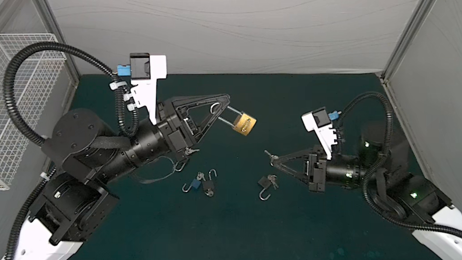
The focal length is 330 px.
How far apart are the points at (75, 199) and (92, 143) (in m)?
0.097
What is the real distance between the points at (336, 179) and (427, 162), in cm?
66.1
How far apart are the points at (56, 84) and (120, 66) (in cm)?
44.0
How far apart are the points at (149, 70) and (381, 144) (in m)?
0.373
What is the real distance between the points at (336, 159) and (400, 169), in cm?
10.3
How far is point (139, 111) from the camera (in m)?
0.443
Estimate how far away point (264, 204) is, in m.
0.925
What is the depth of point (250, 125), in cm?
48.9
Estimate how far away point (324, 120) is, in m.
0.599
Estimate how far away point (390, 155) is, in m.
0.509
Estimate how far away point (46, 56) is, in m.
0.741
